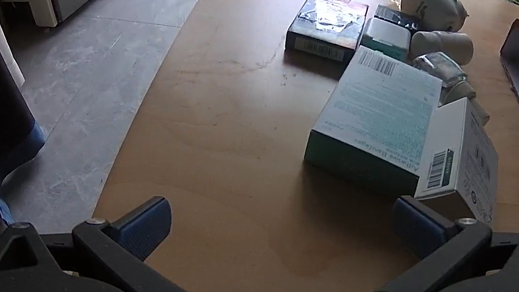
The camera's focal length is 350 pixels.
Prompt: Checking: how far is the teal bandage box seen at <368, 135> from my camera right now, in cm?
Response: Approx. 19cm

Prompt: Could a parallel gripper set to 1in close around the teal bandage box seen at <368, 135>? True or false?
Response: False

